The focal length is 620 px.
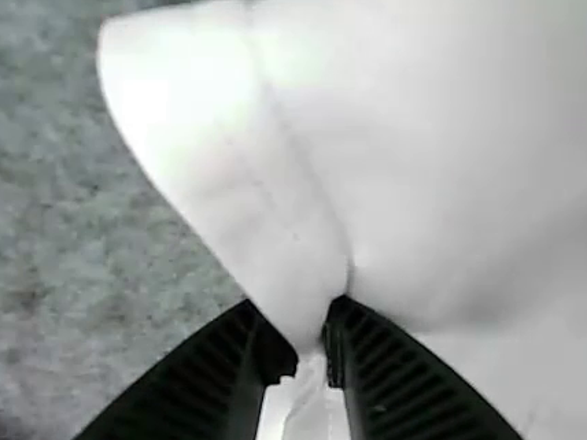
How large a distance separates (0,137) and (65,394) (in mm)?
68

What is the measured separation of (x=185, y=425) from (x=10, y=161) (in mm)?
46

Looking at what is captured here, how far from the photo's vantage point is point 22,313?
0.383 ft

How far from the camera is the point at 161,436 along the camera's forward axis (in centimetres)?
9.0

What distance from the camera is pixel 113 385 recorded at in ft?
0.437

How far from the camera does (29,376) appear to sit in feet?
0.432

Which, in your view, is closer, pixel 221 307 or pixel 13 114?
pixel 13 114

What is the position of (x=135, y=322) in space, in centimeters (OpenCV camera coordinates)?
(-2.9, 1.9, 11.8)

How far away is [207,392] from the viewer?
98 millimetres

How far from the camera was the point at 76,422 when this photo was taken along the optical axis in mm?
147

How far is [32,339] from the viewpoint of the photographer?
0.122 meters

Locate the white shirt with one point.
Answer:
(482, 156)

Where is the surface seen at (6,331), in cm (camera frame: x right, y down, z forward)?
(-5.4, 2.1, 12.1)

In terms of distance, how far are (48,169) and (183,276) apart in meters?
0.028

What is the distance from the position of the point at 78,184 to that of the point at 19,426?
0.082 meters

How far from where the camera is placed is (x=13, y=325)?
4.72 inches
